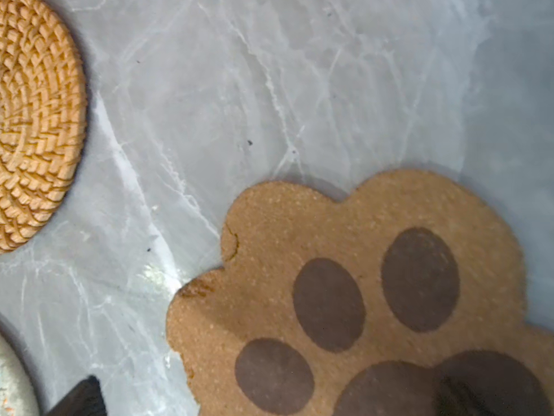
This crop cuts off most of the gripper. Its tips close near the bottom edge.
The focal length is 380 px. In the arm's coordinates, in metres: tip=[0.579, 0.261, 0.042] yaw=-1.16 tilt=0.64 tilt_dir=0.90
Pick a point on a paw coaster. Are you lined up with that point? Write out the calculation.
Paw coaster: pixel (390, 217)
Spot straight below the gripper: (295, 364)
Gap right in the picture ~ 0.029 m
Gap up in the picture ~ 0.042 m
Picture right, in the arm's axes = (cos(yaw), sin(yaw)) = (cos(-1.16), sin(-1.16)) = (0.399, -0.917)
Picture up, in the arm's axes = (-sin(yaw), cos(yaw)) = (0.917, 0.399)
Move = gap right * picture right + gap up * picture up = 0.029 * (0.399, -0.917) + 0.042 * (0.917, 0.399) = (0.050, -0.010) m
Target = tip + move = (0.579, 0.261) + (0.050, -0.010) = (0.629, 0.251) m
Distance to move = sqrt(0.050**2 + (-0.010)**2) = 0.051 m
Lined up (within 0.02 m)? 0.051 >= 0.02, so no
